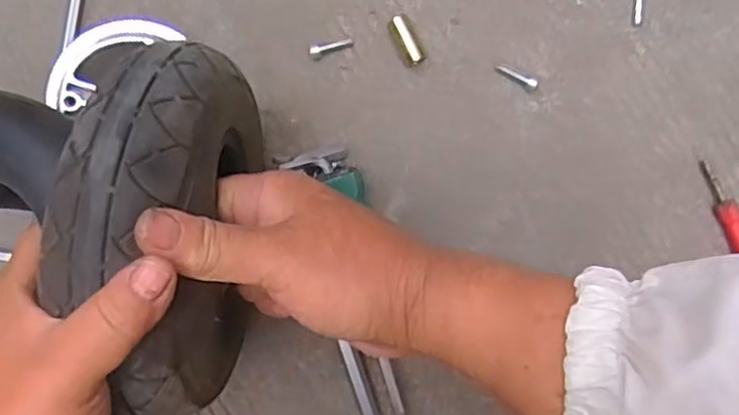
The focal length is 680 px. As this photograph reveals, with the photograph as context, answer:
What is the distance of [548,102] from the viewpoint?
43.8cm

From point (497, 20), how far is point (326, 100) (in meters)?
0.121

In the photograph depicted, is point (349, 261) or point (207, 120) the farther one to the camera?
point (207, 120)

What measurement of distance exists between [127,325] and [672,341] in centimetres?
18.0

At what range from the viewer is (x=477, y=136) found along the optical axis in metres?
0.436

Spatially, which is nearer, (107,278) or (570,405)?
(570,405)

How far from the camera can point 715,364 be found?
19.3 cm

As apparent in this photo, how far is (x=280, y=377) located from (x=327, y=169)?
0.449 ft

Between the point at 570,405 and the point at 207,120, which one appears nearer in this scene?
the point at 570,405

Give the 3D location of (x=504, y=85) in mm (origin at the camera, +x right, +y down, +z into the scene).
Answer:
(86, -78, 437)

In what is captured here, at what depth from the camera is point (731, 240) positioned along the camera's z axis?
436 millimetres

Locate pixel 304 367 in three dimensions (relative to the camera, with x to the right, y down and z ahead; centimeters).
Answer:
(-4.1, 10.2, 43.4)

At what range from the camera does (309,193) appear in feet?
0.920

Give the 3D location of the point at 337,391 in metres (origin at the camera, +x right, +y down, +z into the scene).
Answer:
(-0.021, 0.117, 0.435)

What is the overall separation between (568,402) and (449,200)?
0.714 ft

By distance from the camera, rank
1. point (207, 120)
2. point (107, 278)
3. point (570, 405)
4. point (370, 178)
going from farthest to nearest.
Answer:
point (370, 178), point (207, 120), point (107, 278), point (570, 405)

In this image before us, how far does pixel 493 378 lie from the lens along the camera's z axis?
0.244 metres

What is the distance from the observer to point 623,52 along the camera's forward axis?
1.448 feet

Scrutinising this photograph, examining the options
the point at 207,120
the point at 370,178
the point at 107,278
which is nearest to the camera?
the point at 107,278

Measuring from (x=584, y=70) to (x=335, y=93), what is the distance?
160mm

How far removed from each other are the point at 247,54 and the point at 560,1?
20.2 cm

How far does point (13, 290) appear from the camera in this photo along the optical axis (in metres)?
0.270

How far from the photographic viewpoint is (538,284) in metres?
0.248
